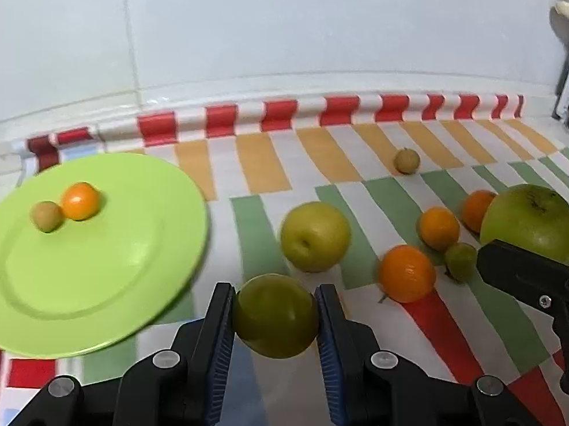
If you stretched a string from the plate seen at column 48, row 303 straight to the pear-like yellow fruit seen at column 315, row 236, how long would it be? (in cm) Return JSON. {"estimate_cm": 19.9}
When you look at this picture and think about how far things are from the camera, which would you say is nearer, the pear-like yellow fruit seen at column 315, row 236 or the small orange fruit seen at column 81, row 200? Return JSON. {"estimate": "pear-like yellow fruit"}
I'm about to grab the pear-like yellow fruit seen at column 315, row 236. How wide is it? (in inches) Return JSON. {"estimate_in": 2.0}
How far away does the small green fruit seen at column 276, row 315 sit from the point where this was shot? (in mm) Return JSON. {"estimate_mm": 102}
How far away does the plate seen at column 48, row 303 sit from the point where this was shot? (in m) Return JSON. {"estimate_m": 0.214}
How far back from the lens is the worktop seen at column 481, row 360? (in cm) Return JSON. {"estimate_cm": 19.3}
